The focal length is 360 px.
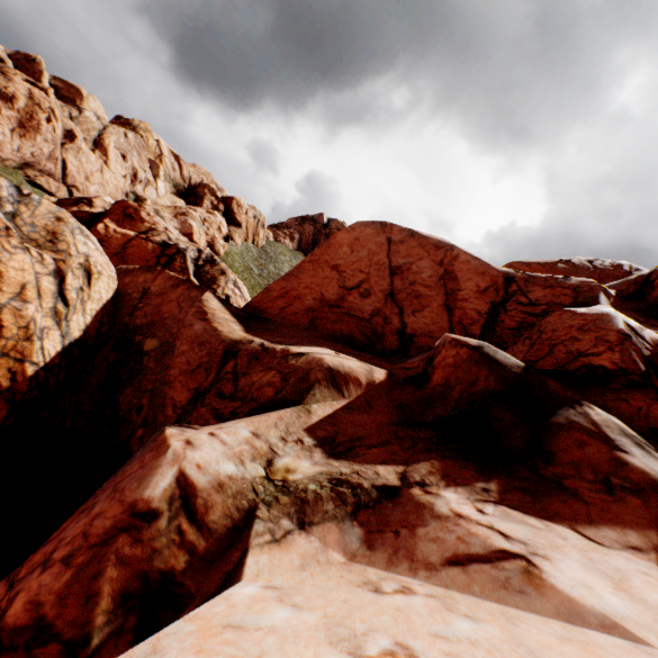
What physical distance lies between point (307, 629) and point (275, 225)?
2948 inches

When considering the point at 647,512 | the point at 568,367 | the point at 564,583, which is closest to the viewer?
the point at 564,583

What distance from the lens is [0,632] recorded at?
5.25 m

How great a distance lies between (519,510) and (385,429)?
4.17 m

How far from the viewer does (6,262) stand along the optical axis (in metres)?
12.6

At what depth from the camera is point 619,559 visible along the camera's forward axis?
6.11 metres

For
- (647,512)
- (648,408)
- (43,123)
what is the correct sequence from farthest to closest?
(43,123) > (648,408) > (647,512)

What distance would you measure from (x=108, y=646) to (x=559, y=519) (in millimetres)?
8004

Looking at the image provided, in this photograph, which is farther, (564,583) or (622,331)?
(622,331)

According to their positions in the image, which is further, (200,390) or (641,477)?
(200,390)

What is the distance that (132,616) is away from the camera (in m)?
5.58

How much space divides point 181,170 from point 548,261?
154 feet

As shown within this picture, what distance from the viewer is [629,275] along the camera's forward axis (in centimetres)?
2548

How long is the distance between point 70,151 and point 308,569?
32.5 meters

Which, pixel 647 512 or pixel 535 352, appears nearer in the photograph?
pixel 647 512

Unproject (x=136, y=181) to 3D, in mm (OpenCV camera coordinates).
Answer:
(-19338, -14879, 35871)

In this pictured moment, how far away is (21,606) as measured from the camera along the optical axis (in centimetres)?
545

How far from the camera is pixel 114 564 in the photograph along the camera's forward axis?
5.84 m

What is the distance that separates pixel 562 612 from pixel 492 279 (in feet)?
59.6

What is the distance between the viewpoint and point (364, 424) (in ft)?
35.9

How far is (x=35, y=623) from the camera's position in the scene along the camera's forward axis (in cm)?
534

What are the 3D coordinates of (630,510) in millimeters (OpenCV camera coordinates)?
(6079, 3637, 7340)

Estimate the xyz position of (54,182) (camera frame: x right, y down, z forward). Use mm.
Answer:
(-18849, -10084, 24529)
